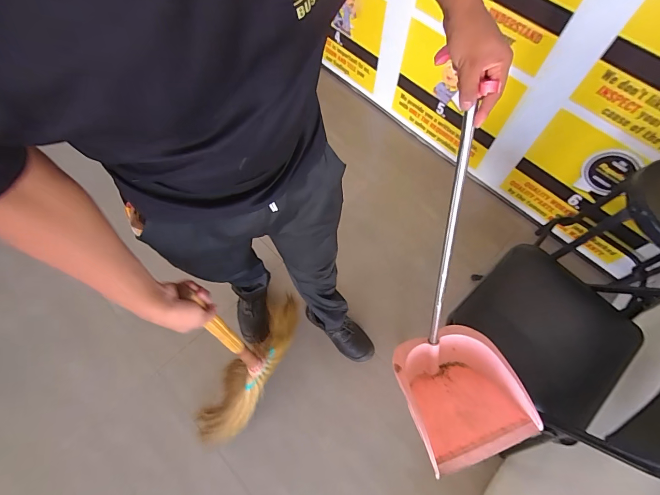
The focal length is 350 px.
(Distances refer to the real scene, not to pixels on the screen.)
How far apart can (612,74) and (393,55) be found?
31.86 inches

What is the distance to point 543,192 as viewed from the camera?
136.8cm

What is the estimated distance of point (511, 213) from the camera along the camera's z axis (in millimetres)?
1480

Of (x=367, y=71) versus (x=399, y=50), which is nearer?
(x=399, y=50)

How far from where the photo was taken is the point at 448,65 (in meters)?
1.32

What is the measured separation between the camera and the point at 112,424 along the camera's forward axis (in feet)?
4.23

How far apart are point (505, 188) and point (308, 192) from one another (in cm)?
116.4

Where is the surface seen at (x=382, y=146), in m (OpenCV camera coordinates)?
(0.254, -0.489, 1.682)

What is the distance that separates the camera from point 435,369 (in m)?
0.82

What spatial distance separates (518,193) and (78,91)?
1.57 m

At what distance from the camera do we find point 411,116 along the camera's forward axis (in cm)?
162.3

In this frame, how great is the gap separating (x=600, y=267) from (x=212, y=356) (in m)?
1.51

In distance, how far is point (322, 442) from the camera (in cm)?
111.5

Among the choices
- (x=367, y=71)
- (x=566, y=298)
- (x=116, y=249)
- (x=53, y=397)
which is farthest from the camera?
(x=367, y=71)

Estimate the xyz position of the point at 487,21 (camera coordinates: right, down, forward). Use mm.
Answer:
(195, -279, 427)

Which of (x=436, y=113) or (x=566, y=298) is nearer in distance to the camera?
(x=566, y=298)

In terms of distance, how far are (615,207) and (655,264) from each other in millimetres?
267

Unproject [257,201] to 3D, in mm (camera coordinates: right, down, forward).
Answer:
(-119, -75, 571)

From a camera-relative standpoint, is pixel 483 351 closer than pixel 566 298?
Yes

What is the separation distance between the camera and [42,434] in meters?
1.20

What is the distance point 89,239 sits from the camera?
0.43m

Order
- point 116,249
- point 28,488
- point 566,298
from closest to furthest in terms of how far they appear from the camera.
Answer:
point 116,249, point 566,298, point 28,488

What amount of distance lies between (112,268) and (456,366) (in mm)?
741
